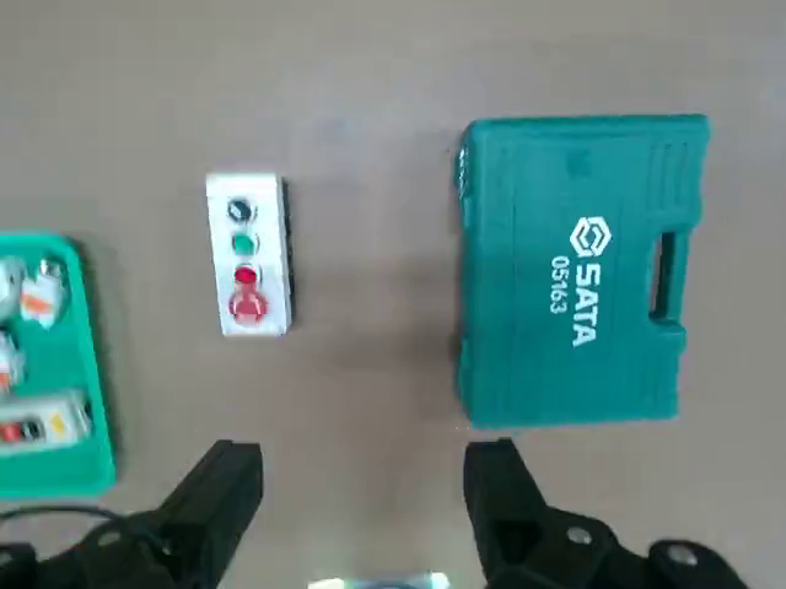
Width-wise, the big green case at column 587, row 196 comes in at 10.2 inches.
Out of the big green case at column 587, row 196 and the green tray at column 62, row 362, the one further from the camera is the green tray.
